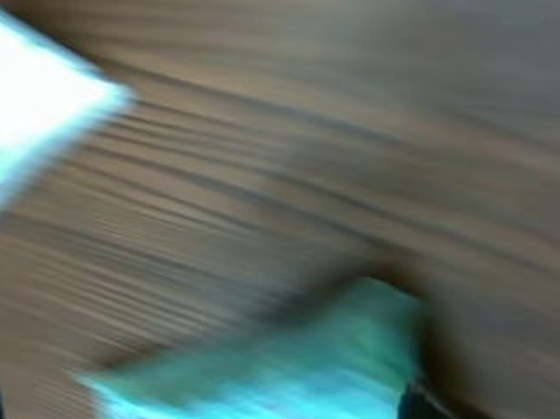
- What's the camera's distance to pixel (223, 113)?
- 0.191 m.
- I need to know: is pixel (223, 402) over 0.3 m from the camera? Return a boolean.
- False
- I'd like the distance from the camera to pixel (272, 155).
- 0.191 m.
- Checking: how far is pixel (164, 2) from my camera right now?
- 0.186 m.
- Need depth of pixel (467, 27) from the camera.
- 0.170 m.
